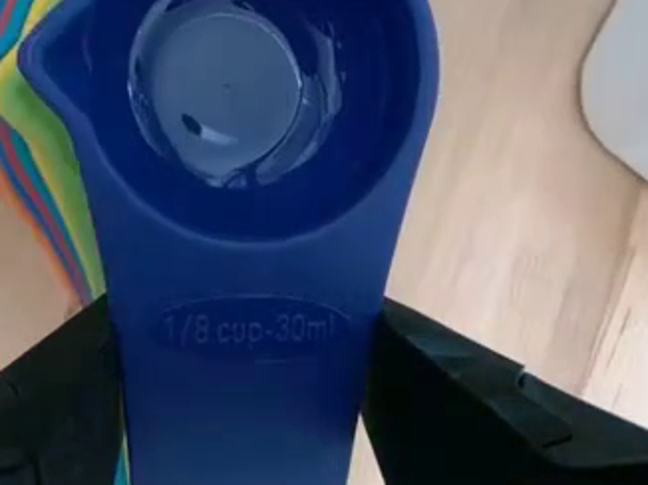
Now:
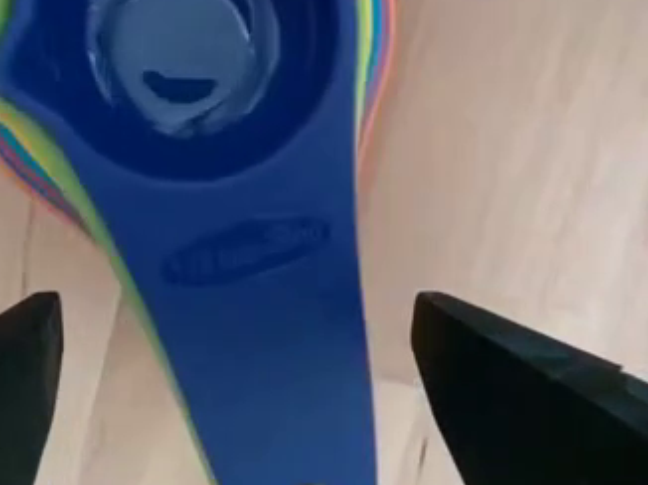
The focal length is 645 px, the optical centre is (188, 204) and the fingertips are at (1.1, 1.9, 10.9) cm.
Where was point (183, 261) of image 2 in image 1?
[177, 323]
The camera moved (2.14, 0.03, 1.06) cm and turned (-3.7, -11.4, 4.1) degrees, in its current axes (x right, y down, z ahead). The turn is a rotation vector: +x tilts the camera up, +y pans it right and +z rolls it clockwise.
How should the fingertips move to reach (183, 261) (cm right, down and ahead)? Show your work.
Match in image 1: (177, 323)
Lens distortion: small
Corrected for the turn = (177, 323) rotated by (3.7, 11.4, -4.1) degrees = (313, 278)
Disparity in x = 313 - 183 = 130 px
Pixels from centre = 313 - 188 = 125 px
Depth = (focal length * move right - pixels from centre * move ahead) / disparity = (645 * 2.14 - 125 * 1.06) / 130 = (1380.3 - 132.5) / 130 = 1247.8 / 130 = 9.6 cm
Right of the camera = (x - centre x) * depth / focal length = (183 - 188) * 9.6 / 645 = -0.1 cm
Down from the camera = (y - centre y) * depth / focal length = (261 - 204) * 9.6 / 645 = 0.8 cm
Offset = (right, down, depth) - fingertips = (-0.1, 0.8, 9.6) - (1.1, 1.9, 10.9) = (-1.2, -1.1, -1.3) cm
Between the fingers? maybe
